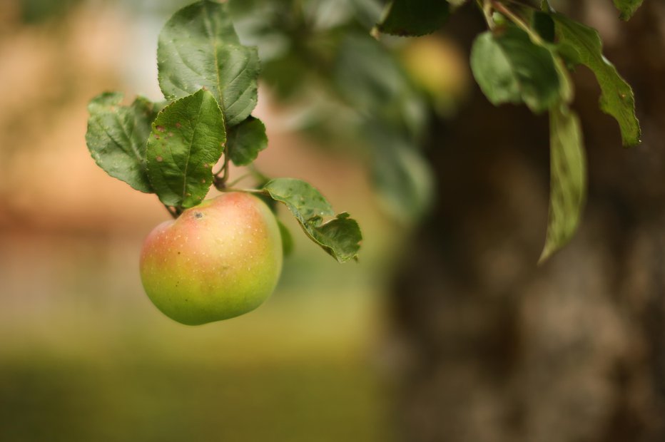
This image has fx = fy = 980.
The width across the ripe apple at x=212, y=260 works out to 66mm.
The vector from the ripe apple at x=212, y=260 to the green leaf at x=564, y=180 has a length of 215mm.
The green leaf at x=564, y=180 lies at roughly 542mm from the camera.
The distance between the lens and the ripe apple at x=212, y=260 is 435mm.
